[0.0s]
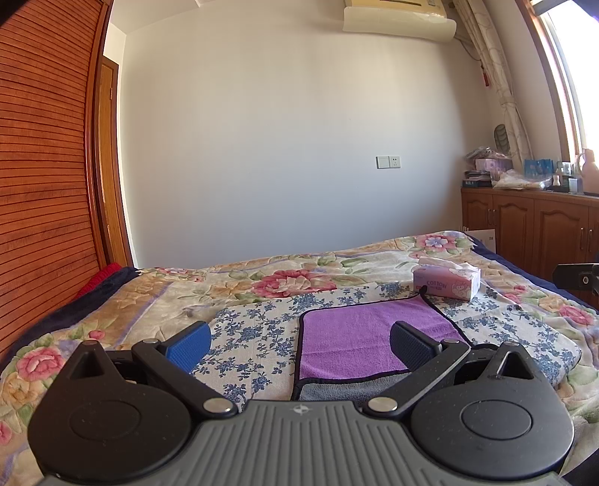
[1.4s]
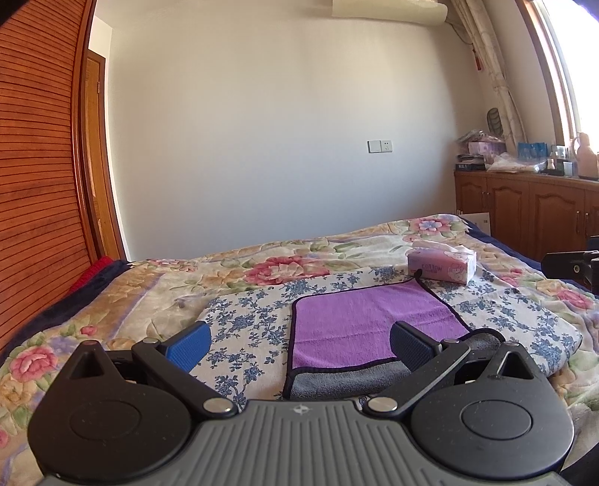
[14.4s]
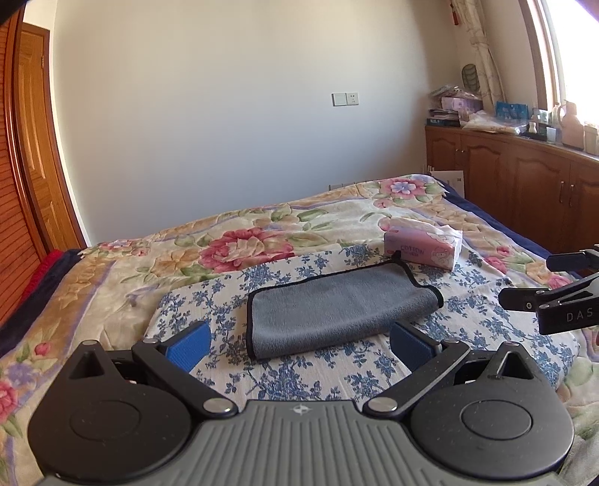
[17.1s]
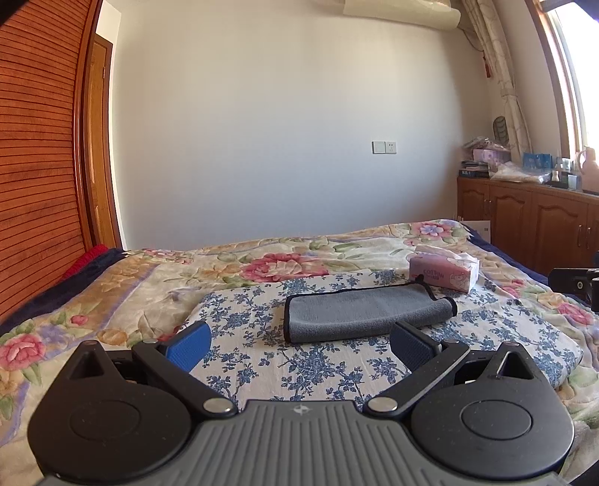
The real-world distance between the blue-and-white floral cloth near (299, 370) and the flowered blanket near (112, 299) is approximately 524 millimeters.
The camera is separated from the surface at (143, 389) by 60 millimeters.
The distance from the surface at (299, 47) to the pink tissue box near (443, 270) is 1670 millimeters.
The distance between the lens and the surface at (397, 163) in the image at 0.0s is 1703 millimeters.
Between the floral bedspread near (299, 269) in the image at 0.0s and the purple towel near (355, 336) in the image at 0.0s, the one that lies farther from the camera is the floral bedspread.
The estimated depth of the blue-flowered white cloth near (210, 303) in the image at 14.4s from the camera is 493 millimeters.
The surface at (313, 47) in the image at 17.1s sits 1417 millimeters from the camera.
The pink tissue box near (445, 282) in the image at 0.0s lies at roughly 558 millimeters from the camera.
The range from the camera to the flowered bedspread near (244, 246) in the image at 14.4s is 743 millimeters.
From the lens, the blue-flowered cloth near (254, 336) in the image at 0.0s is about 511 millimeters away.
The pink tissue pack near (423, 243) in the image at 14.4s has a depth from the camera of 487 millimeters.
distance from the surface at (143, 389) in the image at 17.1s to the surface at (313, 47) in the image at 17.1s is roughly 1952 millimeters
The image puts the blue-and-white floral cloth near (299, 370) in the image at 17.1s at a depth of 345 millimeters.
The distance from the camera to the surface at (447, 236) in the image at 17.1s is 969 millimeters.
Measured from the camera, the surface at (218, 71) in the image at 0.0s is 1504 millimeters away.
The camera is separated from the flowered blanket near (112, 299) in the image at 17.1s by 572 millimeters.
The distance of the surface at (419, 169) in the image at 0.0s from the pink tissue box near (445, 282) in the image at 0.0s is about 1416 millimeters.
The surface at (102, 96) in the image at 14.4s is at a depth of 1136 millimeters.
